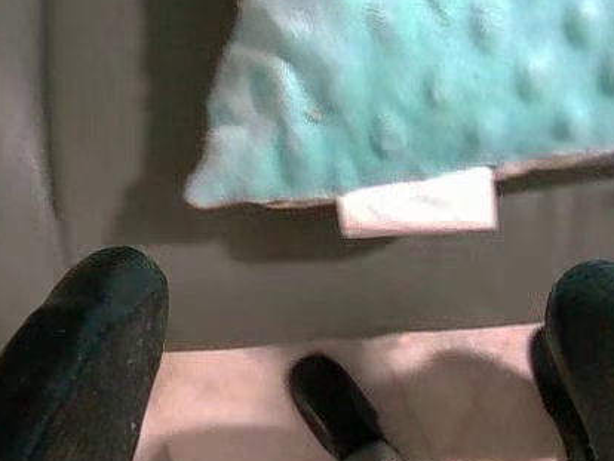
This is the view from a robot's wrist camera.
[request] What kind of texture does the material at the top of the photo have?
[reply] Raised, rounded bumps
[request] Between the point at (482, 111) and the white label seen at (418, 202), what's the distance? (in centimeters)
[reply] approx. 3.7 cm
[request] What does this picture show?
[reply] A teal, bumpy fabric item with a pale tag lies on a grey surface, with dark gripper fingers at the sides and a dark shoe on the light floor below.
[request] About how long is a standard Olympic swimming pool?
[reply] 50 metres
[request] Where along the depth axis is the white label seen at (418, 202), counting from the camera? (in centimeters)
[reply] approx. 20.8 cm
[request] closer one? the point at (381, 355) / the point at (582, 67)
[reply] the point at (582, 67)
